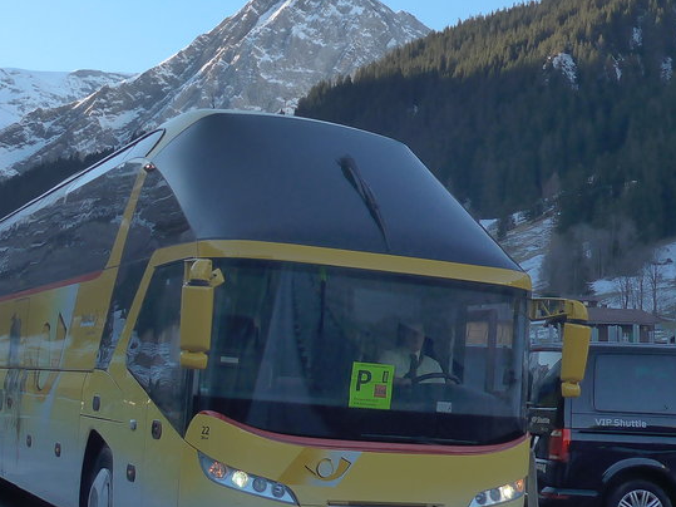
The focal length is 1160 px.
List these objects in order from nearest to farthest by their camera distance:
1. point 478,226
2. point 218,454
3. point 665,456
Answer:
1. point 218,454
2. point 478,226
3. point 665,456

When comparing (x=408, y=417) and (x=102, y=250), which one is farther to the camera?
(x=102, y=250)

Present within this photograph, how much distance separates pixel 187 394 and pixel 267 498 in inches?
33.5

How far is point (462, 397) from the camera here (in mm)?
7787

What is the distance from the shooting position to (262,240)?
7587mm

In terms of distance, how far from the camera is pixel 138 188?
9.63 metres

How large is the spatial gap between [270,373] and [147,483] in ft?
4.34

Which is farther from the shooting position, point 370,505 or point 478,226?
point 478,226

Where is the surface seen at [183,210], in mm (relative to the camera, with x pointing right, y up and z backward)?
(-1112, 310, -8309)

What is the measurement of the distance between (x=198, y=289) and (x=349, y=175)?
196cm

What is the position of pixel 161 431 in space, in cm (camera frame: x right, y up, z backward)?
(-118, -119, -775)

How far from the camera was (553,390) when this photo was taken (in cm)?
1157

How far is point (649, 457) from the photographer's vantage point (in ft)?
37.1

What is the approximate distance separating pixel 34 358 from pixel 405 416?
18.3 feet

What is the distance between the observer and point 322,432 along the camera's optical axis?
7347 millimetres

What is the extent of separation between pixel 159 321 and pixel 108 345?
47.5 inches

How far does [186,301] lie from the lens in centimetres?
692

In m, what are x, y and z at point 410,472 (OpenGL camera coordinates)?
(0.47, -1.41, -7.45)

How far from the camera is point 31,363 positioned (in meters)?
12.0

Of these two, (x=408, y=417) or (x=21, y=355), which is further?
(x=21, y=355)

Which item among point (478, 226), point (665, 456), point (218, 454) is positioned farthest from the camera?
point (665, 456)

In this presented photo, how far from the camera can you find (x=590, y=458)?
11.2 m

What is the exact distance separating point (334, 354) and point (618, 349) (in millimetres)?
4981
